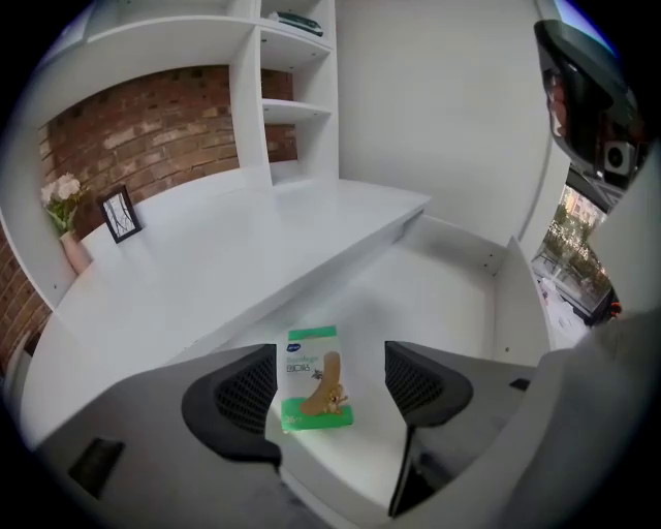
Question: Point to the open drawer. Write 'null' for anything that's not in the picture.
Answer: (453,278)

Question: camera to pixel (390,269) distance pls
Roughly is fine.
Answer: around 0.33 m

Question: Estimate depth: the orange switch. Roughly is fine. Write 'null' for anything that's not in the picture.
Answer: null

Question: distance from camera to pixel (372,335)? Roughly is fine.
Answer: around 0.22 m

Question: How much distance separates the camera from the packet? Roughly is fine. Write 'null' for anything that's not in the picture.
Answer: around 0.16 m

